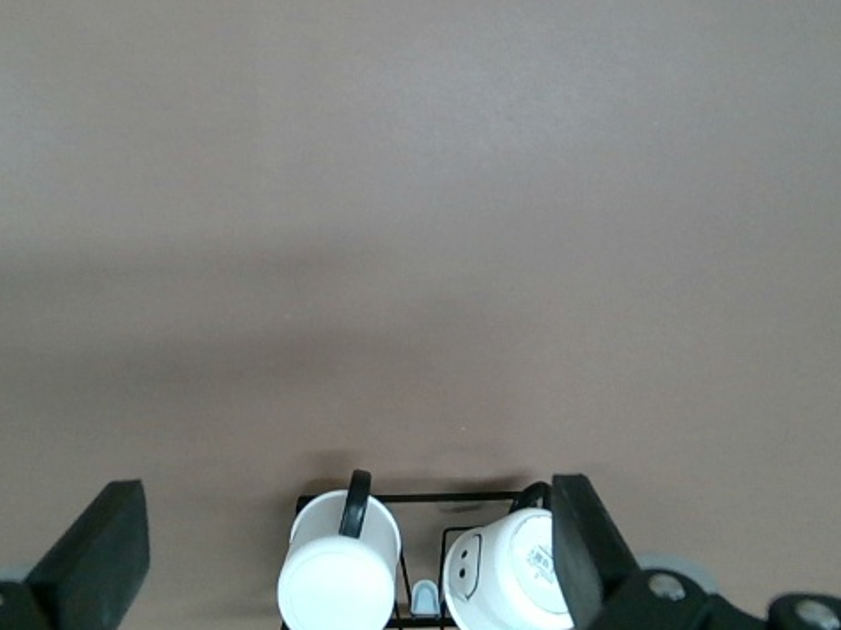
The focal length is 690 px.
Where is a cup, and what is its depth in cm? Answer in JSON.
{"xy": [339, 572], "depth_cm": 50.5}
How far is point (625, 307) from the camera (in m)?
0.62
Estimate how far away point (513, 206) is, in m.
0.61
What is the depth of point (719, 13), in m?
0.59
